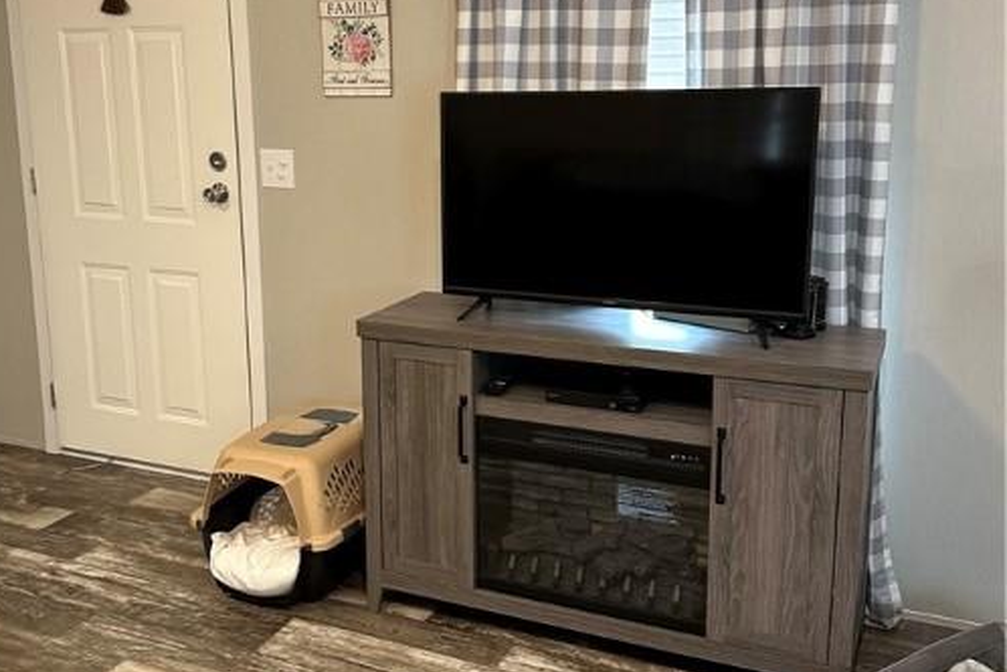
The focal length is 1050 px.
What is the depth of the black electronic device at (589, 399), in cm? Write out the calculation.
Edges: (545, 393), (647, 402)
True size ≈ 25.2 cm
Size in pixels = √((647 - 545)² + (402 - 393)²) = 102 px
Depth = focal length · true size / size in pixels = 1050 · 25.2 / 102 = 259.4 cm
